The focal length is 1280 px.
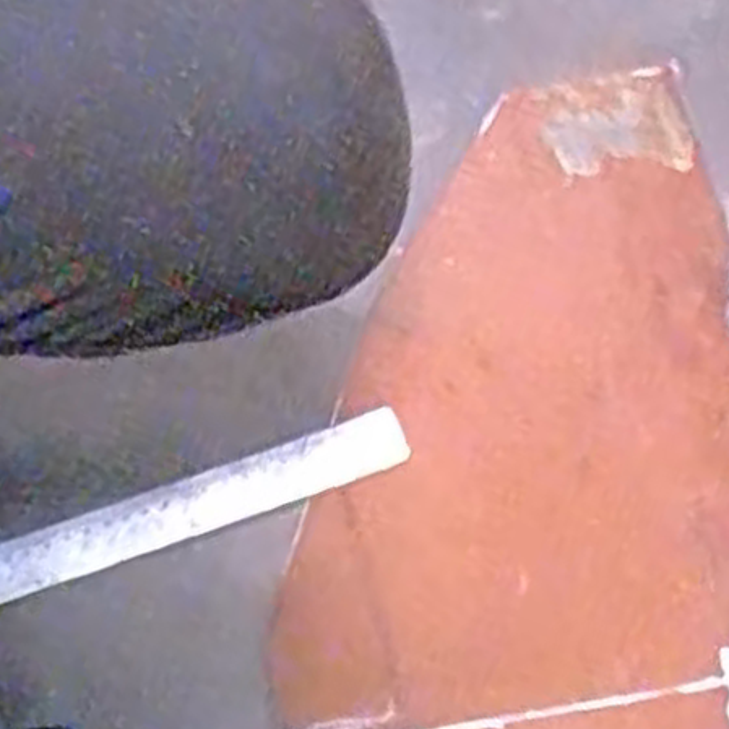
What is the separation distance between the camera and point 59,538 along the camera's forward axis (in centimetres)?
60.5

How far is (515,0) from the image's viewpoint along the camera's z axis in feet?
2.411

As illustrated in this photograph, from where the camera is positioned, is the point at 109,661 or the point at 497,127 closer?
the point at 109,661

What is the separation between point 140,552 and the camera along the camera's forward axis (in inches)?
23.88

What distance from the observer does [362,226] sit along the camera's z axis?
1.321 feet

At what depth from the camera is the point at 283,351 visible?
0.636 m

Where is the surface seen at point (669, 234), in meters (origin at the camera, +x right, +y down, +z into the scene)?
(0.155, -0.066, 0.660)

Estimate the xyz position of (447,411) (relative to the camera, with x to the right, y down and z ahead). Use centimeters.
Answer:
(4.0, 2.3, 62.9)

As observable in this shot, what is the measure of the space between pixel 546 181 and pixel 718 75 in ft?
0.385

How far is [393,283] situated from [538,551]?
156 mm

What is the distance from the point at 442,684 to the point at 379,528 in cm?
7.9

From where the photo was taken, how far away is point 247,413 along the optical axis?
2.061 feet

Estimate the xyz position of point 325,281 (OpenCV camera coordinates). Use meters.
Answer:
(-0.012, -0.026, 0.406)

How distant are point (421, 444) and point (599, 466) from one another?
8.6 centimetres

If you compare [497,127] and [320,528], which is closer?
[320,528]

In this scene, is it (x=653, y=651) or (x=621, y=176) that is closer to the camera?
(x=653, y=651)

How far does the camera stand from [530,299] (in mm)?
652

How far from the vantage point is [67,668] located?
578mm

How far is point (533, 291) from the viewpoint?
654mm

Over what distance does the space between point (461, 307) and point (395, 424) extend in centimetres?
7.2

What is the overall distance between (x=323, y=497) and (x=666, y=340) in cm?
18.6
